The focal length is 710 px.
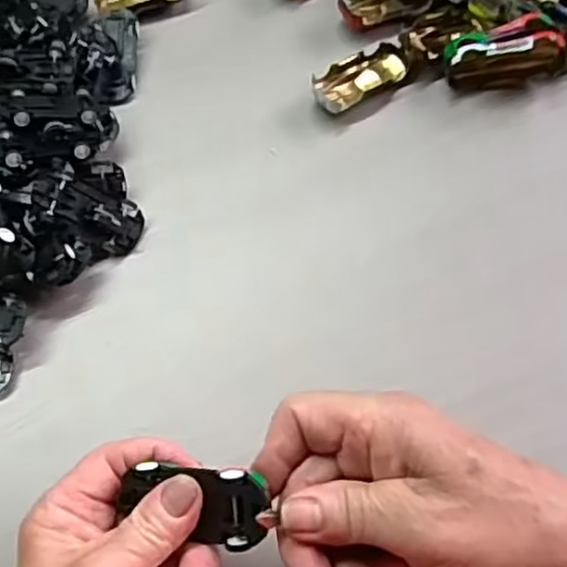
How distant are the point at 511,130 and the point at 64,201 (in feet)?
0.86

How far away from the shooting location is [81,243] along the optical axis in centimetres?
39.3

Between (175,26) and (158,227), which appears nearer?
(158,227)

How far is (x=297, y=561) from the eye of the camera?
0.878 ft

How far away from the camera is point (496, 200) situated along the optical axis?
41.4 cm

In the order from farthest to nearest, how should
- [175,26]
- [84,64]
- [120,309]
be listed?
1. [175,26]
2. [84,64]
3. [120,309]

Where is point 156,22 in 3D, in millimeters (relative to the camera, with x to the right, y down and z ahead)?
(-87, -177, 480)

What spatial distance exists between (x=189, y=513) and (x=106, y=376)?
12.3 centimetres

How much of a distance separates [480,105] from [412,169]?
0.06 metres

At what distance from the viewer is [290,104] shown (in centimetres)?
45.2

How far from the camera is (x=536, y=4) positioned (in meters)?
0.43

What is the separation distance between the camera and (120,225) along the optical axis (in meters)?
0.40

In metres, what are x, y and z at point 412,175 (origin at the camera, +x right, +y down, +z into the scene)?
(0.073, -0.063, 0.424)

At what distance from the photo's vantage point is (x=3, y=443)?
1.191ft

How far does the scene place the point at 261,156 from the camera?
43.6cm

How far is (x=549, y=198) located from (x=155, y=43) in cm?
26.5

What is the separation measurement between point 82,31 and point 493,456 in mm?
349

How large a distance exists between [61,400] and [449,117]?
279mm

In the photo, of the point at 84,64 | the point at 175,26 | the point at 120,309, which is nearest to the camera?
the point at 120,309

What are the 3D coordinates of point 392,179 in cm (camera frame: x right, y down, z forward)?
(6.2, -6.0, 42.3)

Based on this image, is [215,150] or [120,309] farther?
[215,150]

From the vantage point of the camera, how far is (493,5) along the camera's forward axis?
443mm
